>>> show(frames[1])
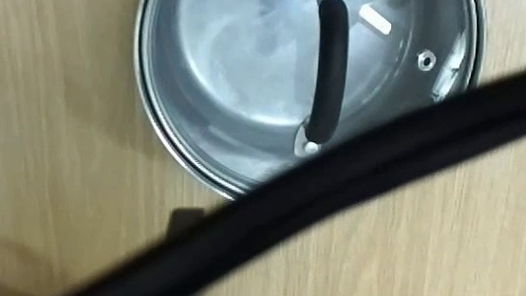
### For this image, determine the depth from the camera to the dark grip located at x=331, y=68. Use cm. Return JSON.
{"answer_cm": 29.4}

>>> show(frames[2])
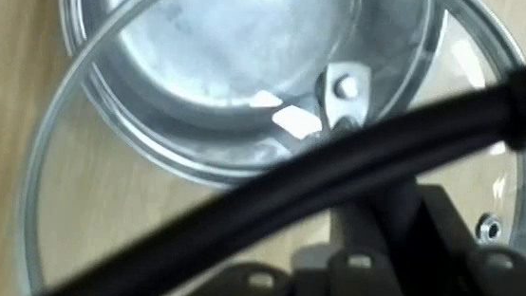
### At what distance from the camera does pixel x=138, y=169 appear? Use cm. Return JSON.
{"answer_cm": 42.1}

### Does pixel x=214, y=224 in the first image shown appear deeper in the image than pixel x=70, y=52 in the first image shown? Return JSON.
{"answer": false}

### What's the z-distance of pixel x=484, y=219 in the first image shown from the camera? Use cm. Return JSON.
{"answer_cm": 50.3}

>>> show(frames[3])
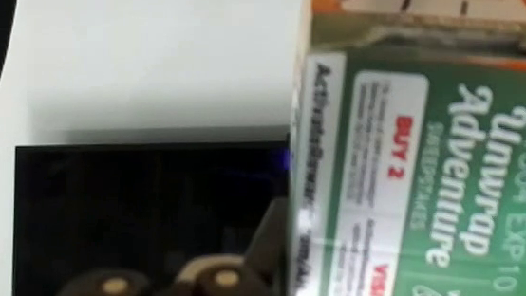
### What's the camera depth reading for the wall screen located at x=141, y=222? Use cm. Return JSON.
{"answer_cm": 146.7}

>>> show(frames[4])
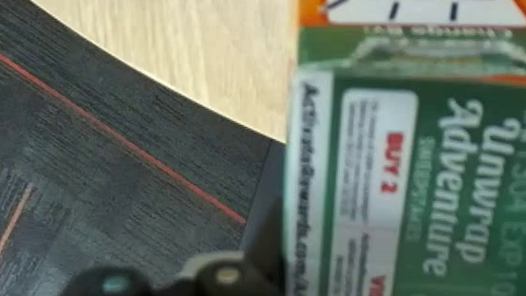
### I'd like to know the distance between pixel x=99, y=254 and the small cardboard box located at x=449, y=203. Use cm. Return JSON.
{"answer_cm": 130.9}

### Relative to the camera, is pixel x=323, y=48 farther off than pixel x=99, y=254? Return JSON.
{"answer": false}

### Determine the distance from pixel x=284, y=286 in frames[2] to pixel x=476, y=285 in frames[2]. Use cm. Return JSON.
{"answer_cm": 3.3}

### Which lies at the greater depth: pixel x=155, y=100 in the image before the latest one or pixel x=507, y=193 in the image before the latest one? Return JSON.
{"answer": "pixel x=155, y=100 in the image before the latest one"}

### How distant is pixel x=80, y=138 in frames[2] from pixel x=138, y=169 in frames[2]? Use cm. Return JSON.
{"answer_cm": 3.9}

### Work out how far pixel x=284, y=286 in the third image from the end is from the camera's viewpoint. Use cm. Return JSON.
{"answer_cm": 12.0}

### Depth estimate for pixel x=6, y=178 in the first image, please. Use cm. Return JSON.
{"answer_cm": 45.4}

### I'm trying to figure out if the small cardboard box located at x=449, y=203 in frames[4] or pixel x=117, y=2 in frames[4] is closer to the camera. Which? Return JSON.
{"answer": "small cardboard box located at x=449, y=203 in frames[4]"}

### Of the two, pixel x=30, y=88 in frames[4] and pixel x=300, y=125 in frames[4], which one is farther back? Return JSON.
{"answer": "pixel x=30, y=88 in frames[4]"}

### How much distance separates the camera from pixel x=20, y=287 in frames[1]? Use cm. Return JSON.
{"answer_cm": 48.3}

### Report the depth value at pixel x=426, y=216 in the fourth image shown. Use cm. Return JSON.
{"answer_cm": 11.8}

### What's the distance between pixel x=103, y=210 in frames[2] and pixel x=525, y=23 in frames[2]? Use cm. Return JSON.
{"answer_cm": 29.1}

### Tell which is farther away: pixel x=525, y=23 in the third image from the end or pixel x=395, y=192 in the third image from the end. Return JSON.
{"answer": "pixel x=525, y=23 in the third image from the end"}

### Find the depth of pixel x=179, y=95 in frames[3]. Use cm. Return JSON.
{"answer_cm": 155.0}

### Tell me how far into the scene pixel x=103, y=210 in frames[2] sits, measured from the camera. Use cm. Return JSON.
{"answer_cm": 42.4}

